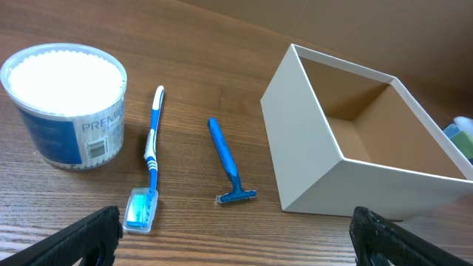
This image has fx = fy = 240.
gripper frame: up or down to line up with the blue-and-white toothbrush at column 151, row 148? down
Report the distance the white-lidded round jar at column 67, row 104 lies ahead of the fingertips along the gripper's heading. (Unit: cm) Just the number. 9.3
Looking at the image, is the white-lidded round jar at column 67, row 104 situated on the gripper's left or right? left
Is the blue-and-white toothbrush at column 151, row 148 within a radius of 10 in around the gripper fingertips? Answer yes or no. Yes.
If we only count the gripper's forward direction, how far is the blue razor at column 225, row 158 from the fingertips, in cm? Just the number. 15.9
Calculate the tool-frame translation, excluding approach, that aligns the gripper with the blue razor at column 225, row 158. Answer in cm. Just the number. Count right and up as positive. [-1.2, -7.1]
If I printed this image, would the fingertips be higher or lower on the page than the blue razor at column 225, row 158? Lower.
